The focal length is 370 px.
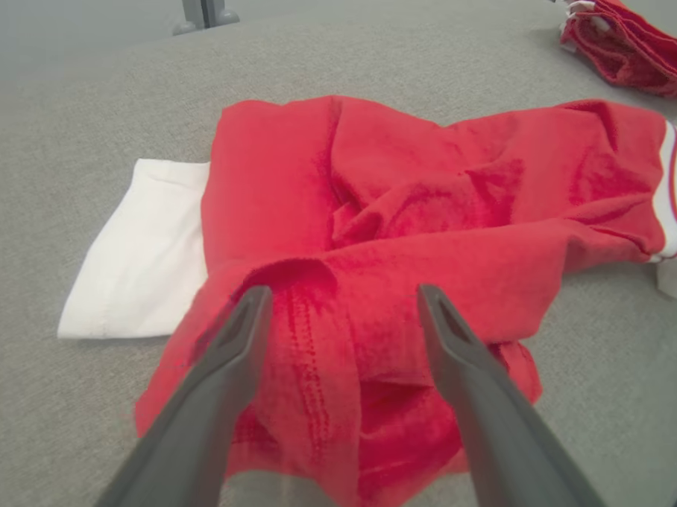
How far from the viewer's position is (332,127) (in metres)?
0.204

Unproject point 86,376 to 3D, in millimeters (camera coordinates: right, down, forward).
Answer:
(-107, 52, 153)

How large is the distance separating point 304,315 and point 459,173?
0.128m

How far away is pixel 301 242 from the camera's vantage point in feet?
0.529

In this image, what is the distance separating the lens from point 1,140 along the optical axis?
229mm

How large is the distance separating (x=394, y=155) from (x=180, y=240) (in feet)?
0.368

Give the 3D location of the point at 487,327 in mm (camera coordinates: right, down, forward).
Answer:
(57, 29, 137)

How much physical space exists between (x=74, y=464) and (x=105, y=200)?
0.132m

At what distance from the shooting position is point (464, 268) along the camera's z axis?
0.135 metres

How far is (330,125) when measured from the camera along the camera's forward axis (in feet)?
0.676

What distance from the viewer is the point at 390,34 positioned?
35.7cm

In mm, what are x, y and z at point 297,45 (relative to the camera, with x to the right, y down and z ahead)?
(-35, -182, 328)

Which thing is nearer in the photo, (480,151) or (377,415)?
(377,415)

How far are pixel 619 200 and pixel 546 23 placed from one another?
350 millimetres

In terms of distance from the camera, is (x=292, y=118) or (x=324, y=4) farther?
(x=324, y=4)

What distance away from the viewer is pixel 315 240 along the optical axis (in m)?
0.163

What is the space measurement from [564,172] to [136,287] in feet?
0.722

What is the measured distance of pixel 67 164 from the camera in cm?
21.8

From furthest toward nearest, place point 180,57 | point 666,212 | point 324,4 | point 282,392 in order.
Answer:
1. point 324,4
2. point 180,57
3. point 666,212
4. point 282,392

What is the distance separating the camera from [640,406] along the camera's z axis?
0.602ft

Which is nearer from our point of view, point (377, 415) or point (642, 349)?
point (377, 415)

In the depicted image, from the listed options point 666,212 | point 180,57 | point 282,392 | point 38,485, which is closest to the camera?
point 282,392

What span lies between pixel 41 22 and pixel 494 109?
22.40 inches
